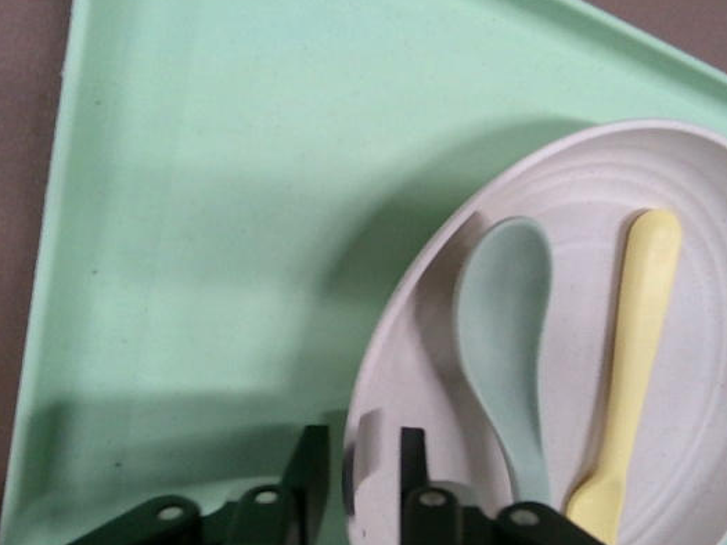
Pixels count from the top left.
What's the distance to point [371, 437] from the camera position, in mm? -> Relative to the camera, point [371, 437] sits at a depth of 159mm.
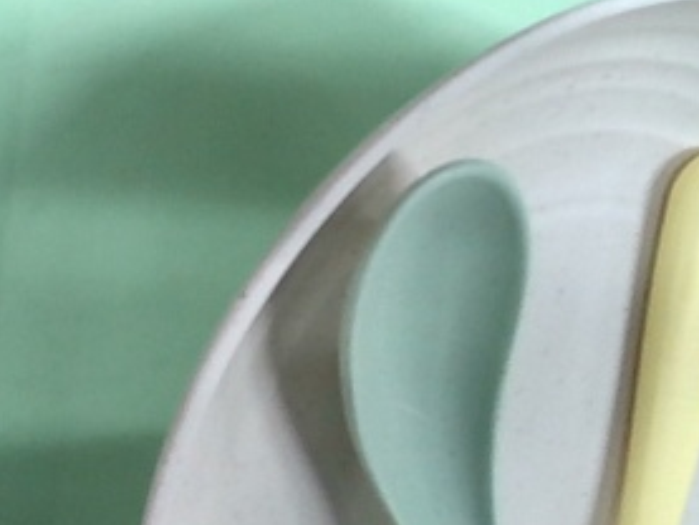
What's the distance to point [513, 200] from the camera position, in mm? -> Relative to the camera, point [513, 200] sits at a depth of 164mm.
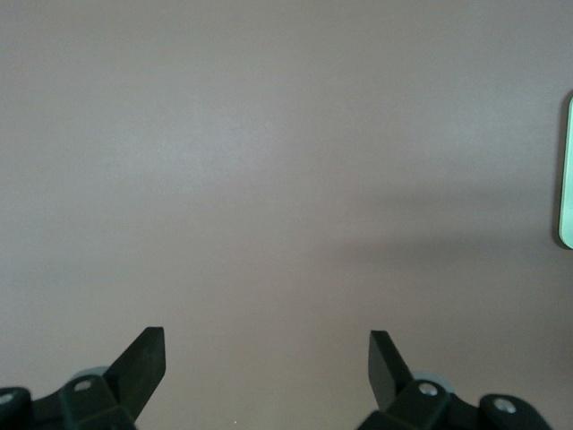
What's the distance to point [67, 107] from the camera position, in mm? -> Relative to the camera, point [67, 107] sits at a depth of 597mm.
